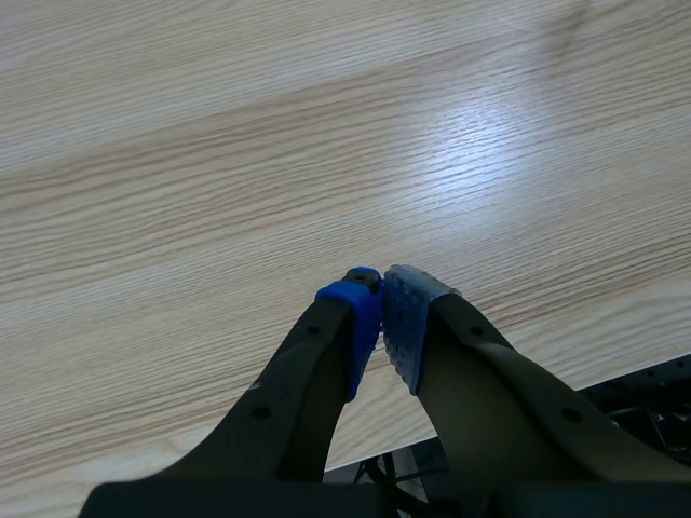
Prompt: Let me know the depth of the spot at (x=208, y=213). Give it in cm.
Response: 23.0 cm

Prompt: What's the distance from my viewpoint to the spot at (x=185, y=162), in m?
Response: 0.239 m

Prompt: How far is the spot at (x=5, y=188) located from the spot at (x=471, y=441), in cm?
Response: 28.1 cm

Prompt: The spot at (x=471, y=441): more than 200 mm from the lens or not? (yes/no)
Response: no

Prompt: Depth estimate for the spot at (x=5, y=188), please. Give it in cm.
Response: 24.0 cm

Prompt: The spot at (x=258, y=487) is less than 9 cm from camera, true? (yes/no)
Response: yes

